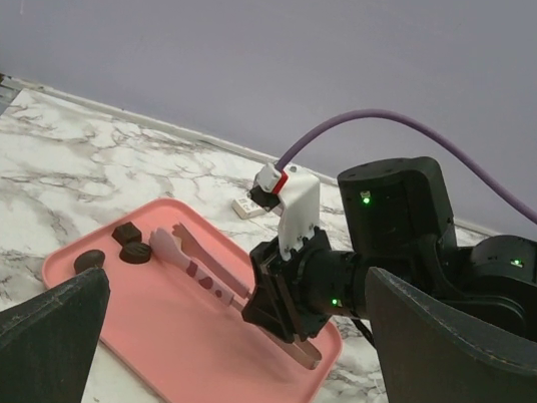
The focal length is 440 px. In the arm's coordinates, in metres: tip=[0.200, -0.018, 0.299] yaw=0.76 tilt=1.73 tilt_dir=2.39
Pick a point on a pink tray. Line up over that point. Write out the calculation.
Pink tray: at (200, 355)
Going straight down, the gripper lands: below the picture
Offset right in the picture: about 0.060 m
Offset up in the picture: about 0.158 m
Picture right, in the arm's axes = (cos(yaw), sin(yaw)) = (cos(0.76), sin(0.76)) = (0.725, 0.689)
Picture up, in the arm's axes = (-sin(yaw), cos(yaw)) = (-0.689, 0.725)
Move = offset right * picture right + offset up * picture up = 0.060 * (0.725, 0.689) + 0.158 * (-0.689, 0.725) = (-0.065, 0.156) m
New position = tip + move = (0.200, -0.018) + (-0.065, 0.156) = (0.135, 0.138) m
Distance to move = sqrt((-0.065)^2 + 0.156^2) = 0.169 m
Lined up already (within 0.02 m)? 0.169 >= 0.02, so no
